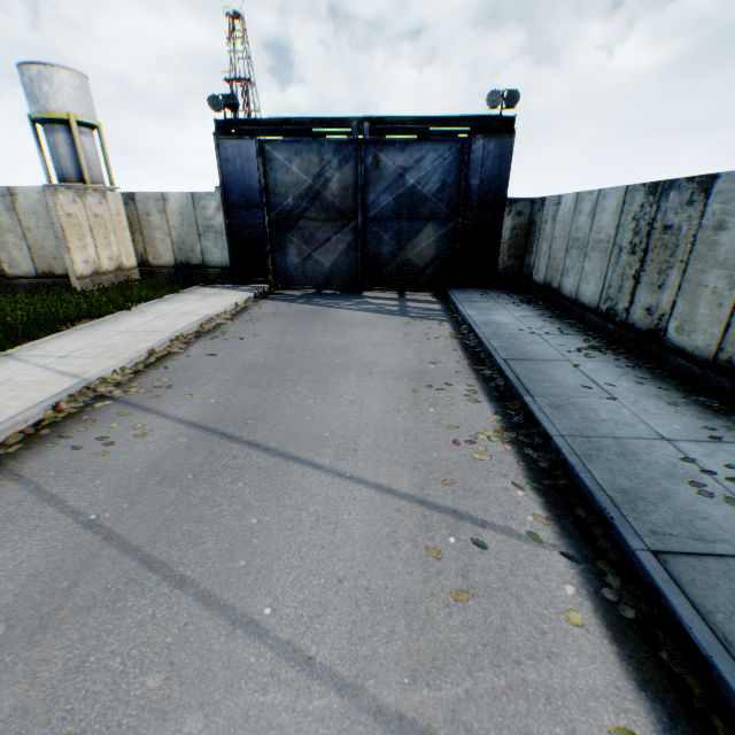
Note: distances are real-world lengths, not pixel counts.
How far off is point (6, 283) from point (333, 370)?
13.7 metres

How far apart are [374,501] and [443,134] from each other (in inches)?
544

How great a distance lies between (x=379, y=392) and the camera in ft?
21.9

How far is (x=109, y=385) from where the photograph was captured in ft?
22.5

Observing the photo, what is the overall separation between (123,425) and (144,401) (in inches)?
31.3

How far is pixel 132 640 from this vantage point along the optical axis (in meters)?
2.76

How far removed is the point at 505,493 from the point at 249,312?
1011cm

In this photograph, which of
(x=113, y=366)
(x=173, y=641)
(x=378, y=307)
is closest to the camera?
(x=173, y=641)

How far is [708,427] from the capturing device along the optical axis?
5141mm

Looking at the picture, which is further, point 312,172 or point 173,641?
point 312,172

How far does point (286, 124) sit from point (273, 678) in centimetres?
1624

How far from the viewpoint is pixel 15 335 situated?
29.8 feet

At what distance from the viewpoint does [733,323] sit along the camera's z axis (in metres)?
5.62

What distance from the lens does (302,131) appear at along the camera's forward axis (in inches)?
535

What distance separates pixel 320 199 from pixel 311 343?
8.09m

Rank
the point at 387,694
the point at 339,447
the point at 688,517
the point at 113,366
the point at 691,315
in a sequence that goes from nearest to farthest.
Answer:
the point at 387,694 < the point at 688,517 < the point at 339,447 < the point at 691,315 < the point at 113,366

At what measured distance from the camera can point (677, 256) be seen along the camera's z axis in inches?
267

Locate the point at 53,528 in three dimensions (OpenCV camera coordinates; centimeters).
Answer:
(-319, 164, 373)

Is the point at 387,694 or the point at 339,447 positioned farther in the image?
the point at 339,447

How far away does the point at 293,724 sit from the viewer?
230cm

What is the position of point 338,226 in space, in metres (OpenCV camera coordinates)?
(-1.19, -5.70, 14.90)

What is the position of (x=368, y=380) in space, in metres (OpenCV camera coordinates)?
(0.01, 0.26, 7.14)

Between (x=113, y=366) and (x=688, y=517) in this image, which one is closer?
(x=688, y=517)
